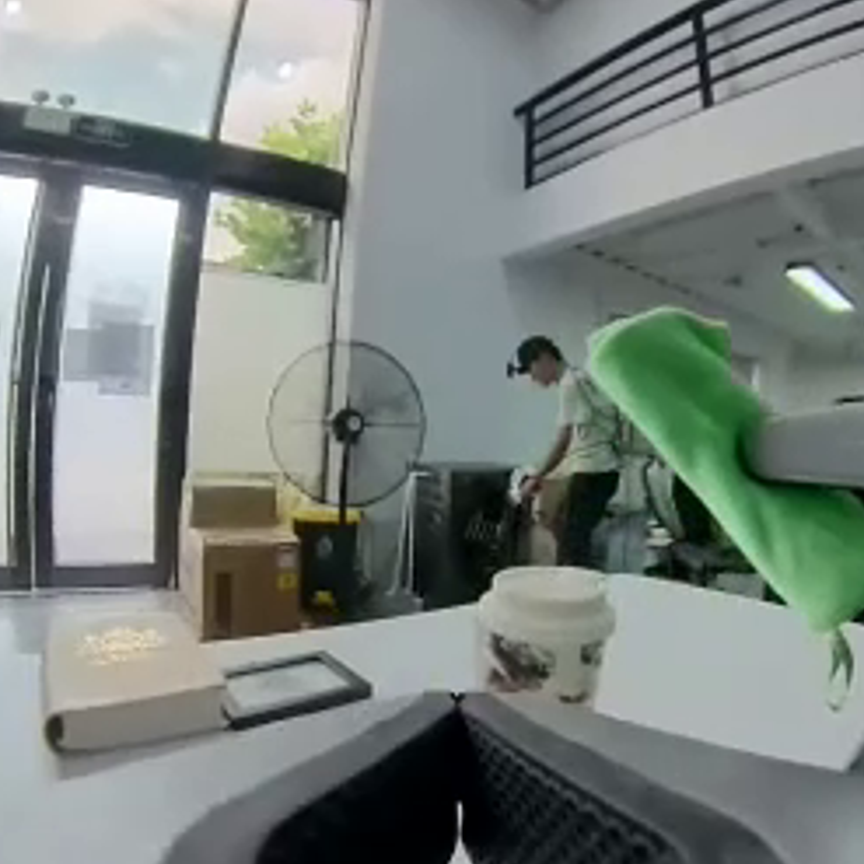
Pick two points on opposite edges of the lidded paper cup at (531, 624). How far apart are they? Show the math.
True span ≈ 8.0 cm
Endpoints: (482, 611), (607, 644)
Apparent span = √((607 - 482)² + (644 - 611)²) = 129 px
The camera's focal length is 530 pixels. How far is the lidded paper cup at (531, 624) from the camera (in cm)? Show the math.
Depth = focal length × true span / apparent span = 530 × 8.0 / 129 = 32.9 cm
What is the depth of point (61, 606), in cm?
238.3
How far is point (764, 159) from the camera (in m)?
2.19
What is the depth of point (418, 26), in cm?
337.2
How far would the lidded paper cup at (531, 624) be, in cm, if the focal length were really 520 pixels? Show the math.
Depth = focal length × true span / apparent span = 520 × 8.0 / 129 = 32.2 cm
